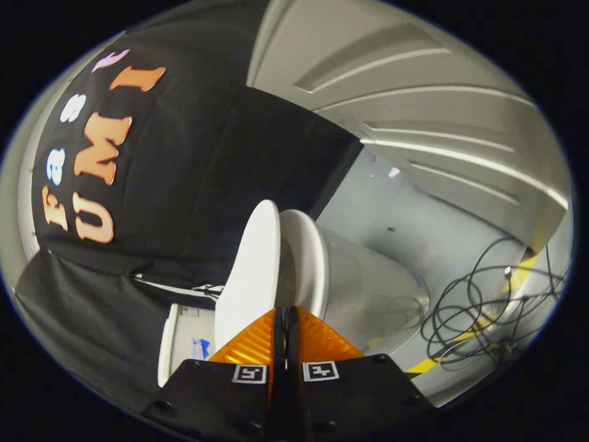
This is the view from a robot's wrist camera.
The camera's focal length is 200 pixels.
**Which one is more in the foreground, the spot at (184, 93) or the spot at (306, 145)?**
The spot at (184, 93)

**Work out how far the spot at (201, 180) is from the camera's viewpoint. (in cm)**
100.8 cm

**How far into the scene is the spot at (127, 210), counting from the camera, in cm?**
89.1 cm

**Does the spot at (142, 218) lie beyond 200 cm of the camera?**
No

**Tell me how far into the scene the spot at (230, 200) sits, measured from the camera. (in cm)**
117.7 cm

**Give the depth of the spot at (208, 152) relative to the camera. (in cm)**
92.3 cm

